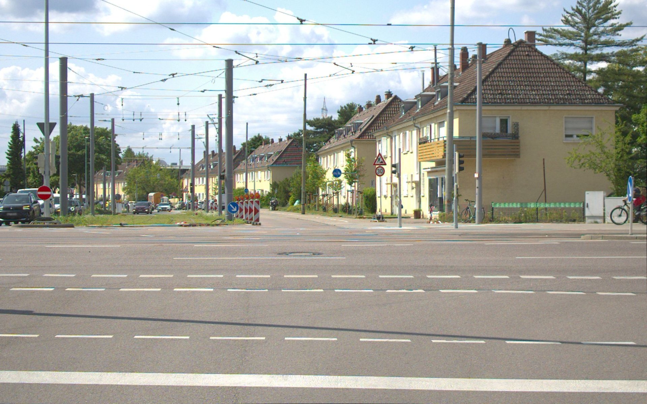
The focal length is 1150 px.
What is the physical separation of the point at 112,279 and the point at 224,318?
183 inches

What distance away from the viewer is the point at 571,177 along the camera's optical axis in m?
63.5

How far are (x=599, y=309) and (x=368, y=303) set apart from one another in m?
2.77

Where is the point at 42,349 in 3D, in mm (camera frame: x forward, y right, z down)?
(10165, -2450, 1329)

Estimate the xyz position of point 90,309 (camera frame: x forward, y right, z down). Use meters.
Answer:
(13.13, -2.62, 1.26)

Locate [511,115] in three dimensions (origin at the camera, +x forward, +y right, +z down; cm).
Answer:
(6322, 1039, -449)

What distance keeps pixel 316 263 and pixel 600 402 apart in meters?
11.1

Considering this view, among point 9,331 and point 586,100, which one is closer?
point 9,331

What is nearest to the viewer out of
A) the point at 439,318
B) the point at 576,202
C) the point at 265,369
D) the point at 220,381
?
the point at 220,381

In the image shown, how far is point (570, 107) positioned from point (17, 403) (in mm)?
58022

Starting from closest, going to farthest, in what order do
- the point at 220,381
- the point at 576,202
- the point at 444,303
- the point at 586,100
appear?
the point at 220,381 < the point at 444,303 < the point at 576,202 < the point at 586,100

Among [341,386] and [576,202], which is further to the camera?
[576,202]

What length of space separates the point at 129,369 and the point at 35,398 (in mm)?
1308

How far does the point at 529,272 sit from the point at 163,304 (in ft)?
22.0

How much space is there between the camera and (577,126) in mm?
63657

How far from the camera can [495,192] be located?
63.0 metres

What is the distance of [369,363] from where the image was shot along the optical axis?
32.3 feet

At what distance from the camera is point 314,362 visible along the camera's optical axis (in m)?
9.87

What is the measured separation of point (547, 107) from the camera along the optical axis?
207 ft

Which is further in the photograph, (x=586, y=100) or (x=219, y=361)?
(x=586, y=100)

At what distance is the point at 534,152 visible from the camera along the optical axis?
63.3m

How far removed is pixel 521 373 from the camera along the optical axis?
945 centimetres

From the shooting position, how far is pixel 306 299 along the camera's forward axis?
1430 centimetres
